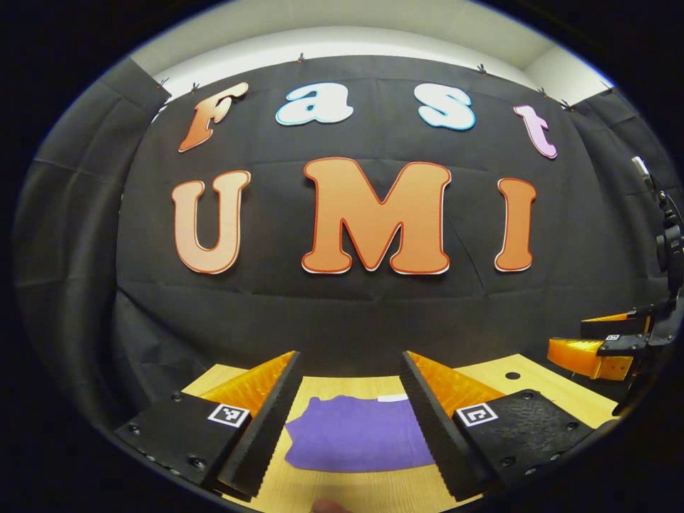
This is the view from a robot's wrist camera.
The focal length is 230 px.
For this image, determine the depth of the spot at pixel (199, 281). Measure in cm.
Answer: 60.0 centimeters
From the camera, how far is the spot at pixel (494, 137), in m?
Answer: 0.493 meters
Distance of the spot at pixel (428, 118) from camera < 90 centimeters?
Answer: yep
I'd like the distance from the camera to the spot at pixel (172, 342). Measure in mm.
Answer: 635 millimeters
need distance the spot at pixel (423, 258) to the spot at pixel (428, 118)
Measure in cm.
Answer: 45.7 centimeters
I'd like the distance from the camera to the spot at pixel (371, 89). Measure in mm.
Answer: 523 millimeters
